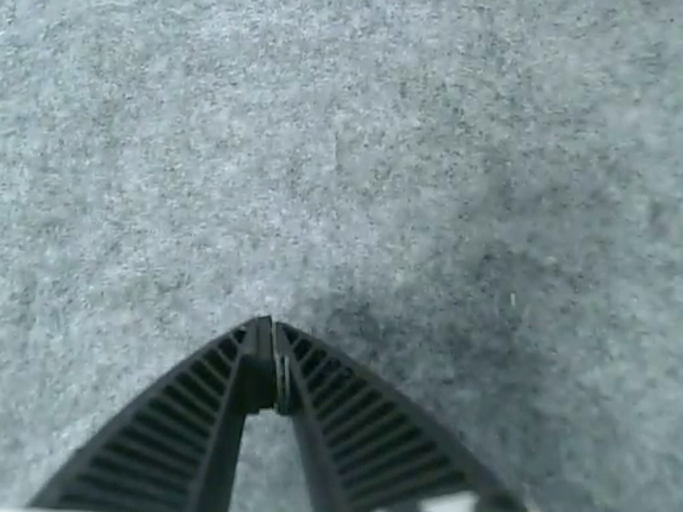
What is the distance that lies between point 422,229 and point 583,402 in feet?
0.210

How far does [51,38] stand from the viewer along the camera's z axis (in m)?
0.206

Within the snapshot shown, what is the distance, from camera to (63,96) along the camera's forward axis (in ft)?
0.647

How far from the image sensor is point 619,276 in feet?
0.576

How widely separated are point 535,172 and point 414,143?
0.125 ft

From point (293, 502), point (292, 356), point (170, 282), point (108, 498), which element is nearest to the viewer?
point (108, 498)

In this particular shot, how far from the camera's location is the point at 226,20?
0.686 ft

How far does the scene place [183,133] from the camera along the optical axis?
19.2cm

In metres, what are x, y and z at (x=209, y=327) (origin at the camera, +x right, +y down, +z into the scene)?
(-0.038, 0.021, 0.170)

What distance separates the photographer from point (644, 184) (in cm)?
18.5

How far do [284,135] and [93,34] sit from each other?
0.269ft

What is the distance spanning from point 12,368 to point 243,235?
76 millimetres

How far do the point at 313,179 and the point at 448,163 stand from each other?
43mm

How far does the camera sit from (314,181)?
18.6cm

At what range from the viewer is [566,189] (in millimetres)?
185

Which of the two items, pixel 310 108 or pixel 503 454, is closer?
pixel 503 454

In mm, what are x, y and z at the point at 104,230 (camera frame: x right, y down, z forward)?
(-74, -8, 181)

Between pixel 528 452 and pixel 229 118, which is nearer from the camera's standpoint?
pixel 528 452

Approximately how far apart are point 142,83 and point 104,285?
0.073m

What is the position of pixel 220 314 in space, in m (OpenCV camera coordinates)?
(-0.035, 0.017, 0.172)

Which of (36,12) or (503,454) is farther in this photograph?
(36,12)

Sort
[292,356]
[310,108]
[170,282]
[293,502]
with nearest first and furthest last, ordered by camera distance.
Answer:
[292,356]
[293,502]
[170,282]
[310,108]

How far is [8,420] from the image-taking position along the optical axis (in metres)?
0.161
